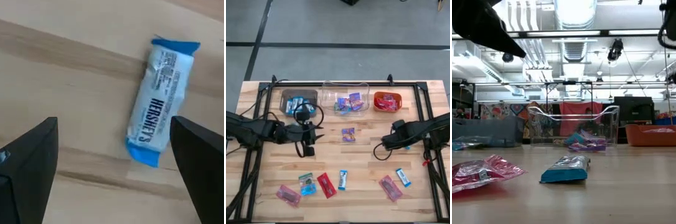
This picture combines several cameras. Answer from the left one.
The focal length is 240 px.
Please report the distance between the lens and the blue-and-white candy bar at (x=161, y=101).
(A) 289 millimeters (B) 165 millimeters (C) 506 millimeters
(B) 165 millimeters
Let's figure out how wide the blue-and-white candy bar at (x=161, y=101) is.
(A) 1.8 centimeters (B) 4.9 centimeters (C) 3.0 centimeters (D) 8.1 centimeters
(C) 3.0 centimeters
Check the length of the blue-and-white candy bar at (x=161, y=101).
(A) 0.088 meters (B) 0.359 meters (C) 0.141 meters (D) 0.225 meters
(A) 0.088 meters
